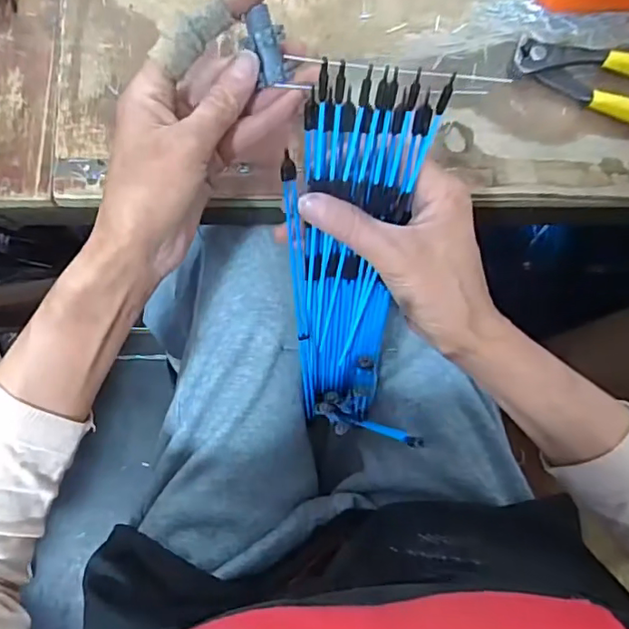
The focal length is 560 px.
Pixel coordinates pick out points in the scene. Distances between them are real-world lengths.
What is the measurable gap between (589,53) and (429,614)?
0.370 metres

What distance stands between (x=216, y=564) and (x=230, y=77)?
332mm

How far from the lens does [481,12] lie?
1.384ft

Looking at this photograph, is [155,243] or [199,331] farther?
[199,331]

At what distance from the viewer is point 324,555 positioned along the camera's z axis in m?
0.416

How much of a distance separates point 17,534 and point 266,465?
7.38 inches

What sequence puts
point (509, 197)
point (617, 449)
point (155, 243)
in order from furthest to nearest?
point (509, 197) > point (617, 449) > point (155, 243)

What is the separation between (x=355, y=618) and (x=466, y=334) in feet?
0.517

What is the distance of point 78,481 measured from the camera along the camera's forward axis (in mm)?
969

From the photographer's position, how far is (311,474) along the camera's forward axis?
0.467 metres

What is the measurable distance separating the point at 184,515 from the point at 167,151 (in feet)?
0.893

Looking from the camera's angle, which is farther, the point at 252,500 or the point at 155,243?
the point at 252,500

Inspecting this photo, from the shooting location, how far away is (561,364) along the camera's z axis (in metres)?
0.328

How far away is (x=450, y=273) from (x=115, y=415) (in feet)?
2.709

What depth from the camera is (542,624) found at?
0.260 meters

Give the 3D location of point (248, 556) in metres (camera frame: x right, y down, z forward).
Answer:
(-0.054, 0.185, 0.415)

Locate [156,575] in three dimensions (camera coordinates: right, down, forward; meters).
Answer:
(-0.119, 0.191, 0.385)

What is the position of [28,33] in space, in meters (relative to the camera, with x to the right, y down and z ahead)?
(-0.205, -0.197, 0.376)

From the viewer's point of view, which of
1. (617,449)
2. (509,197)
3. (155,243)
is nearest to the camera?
(155,243)

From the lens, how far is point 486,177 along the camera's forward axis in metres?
0.400

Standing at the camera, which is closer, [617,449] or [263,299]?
[617,449]

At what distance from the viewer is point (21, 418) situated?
0.921 feet

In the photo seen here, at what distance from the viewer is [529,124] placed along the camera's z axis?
0.409m
